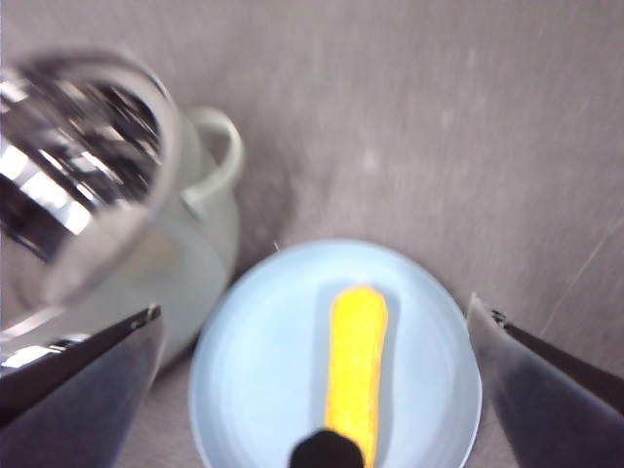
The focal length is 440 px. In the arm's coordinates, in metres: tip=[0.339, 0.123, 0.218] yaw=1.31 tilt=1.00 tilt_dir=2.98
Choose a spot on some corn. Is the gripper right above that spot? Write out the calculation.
Corn: at (356, 362)
Spot straight below the gripper: (355, 435)
Error right in the image ≈ 0.002 m
Error up in the image ≈ 0.042 m
Image right, in the arm's axes = (cos(yaw), sin(yaw)) = (cos(1.31), sin(1.31)) = (0.258, 0.966)
Image up, in the arm's axes = (-sin(yaw), cos(yaw)) = (-0.966, 0.258)
Move = error right * image right + error up * image up = 0.002 * (0.258, 0.966) + 0.042 * (-0.966, 0.258) = (-0.040, 0.013) m
Target = tip + move = (0.339, 0.123) + (-0.040, 0.013) = (0.299, 0.136) m
Length of the move = sqrt((-0.040)^2 + 0.013^2) = 0.042 m
Lined up (within 0.02 m)? 0.042 >= 0.02, so no
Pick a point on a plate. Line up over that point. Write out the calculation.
Plate: at (254, 391)
Spot straight below the gripper: (355, 435)
Error right in the image ≈ -0.075 m
Error up in the image ≈ 0.037 m
Image right, in the arm's axes = (cos(yaw), sin(yaw)) = (cos(1.31), sin(1.31)) = (0.258, 0.966)
Image up, in the arm's axes = (-sin(yaw), cos(yaw)) = (-0.966, 0.258)
Move = error right * image right + error up * image up = -0.075 * (0.258, 0.966) + 0.037 * (-0.966, 0.258) = (-0.055, -0.063) m
Target = tip + move = (0.339, 0.123) + (-0.055, -0.063) = (0.284, 0.060) m
Length of the move = sqrt((-0.055)^2 + (-0.063)^2) = 0.084 m
Lined up before moving (within 0.02 m)? 0.084 >= 0.02, so no
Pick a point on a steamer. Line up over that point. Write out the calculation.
Steamer: at (196, 253)
Spot straight below the gripper: (355, 435)
Error right in the image ≈ -0.100 m
Error up in the image ≈ 0.105 m
Image right, in the arm's axes = (cos(yaw), sin(yaw)) = (cos(1.31), sin(1.31)) = (0.258, 0.966)
Image up, in the arm's axes = (-sin(yaw), cos(yaw)) = (-0.966, 0.258)
Move = error right * image right + error up * image up = -0.100 * (0.258, 0.966) + 0.105 * (-0.966, 0.258) = (-0.127, -0.070) m
Target = tip + move = (0.339, 0.123) + (-0.127, -0.070) = (0.212, 0.053) m
Length of the move = sqrt((-0.127)^2 + (-0.070)^2) = 0.145 m
Lined up before moving (within 0.02 m)? 0.145 >= 0.02, so no
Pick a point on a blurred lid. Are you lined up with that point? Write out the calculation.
Blurred lid: at (79, 146)
Spot straight below the gripper: (355, 435)
Error right in the image ≈ -0.219 m
Error up in the image ≈ 0.216 m
Image right, in the arm's axes = (cos(yaw), sin(yaw)) = (cos(1.31), sin(1.31)) = (0.258, 0.966)
Image up, in the arm's axes = (-sin(yaw), cos(yaw)) = (-0.966, 0.258)
Move = error right * image right + error up * image up = -0.219 * (0.258, 0.966) + 0.216 * (-0.966, 0.258) = (-0.265, -0.156) m
Target = tip + move = (0.339, 0.123) + (-0.265, -0.156) = (0.074, -0.033) m
Length of the move = sqrt((-0.265)^2 + (-0.156)^2) = 0.308 m
Lined up (within 0.02 m)? 0.308 >= 0.02, so no
